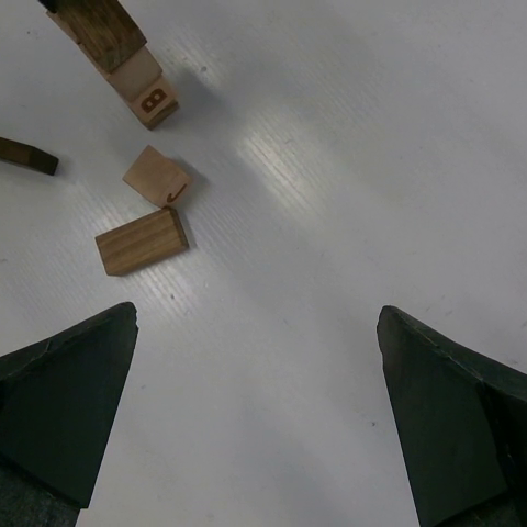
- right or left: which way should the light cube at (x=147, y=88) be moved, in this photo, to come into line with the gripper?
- right
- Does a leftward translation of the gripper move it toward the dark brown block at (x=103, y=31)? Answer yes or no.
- yes
